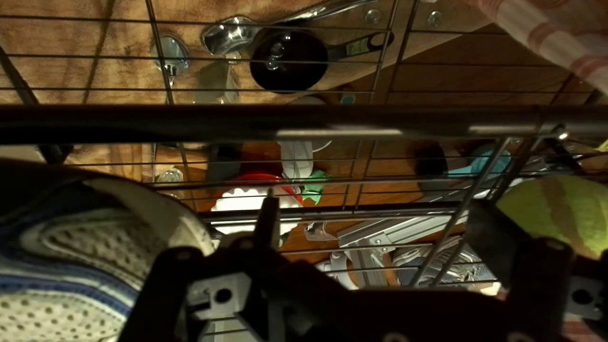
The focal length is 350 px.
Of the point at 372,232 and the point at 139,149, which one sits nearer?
the point at 139,149

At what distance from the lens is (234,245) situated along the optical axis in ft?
0.371

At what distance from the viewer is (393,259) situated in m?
0.842

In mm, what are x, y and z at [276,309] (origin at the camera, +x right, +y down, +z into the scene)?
(-8, 37, 95)

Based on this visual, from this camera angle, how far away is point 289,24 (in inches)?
16.06

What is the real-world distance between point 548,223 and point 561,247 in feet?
0.154

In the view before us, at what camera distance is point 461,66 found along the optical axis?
19.18 inches

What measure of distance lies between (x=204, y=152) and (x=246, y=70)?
0.151 meters

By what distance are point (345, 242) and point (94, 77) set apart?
21.89 inches

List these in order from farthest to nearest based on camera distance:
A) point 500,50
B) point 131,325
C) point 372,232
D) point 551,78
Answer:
point 372,232
point 551,78
point 500,50
point 131,325

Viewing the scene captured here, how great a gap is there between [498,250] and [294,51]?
0.348 meters

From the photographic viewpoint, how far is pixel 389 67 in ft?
1.545

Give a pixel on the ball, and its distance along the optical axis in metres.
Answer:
[561, 208], 0.153 metres

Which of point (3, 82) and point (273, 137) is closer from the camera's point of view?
point (273, 137)

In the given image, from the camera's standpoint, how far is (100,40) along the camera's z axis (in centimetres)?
39.1

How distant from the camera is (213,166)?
534 mm

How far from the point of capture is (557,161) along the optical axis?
66.0 centimetres

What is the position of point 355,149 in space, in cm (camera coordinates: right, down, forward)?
(8.1, -3.8, 57.6)
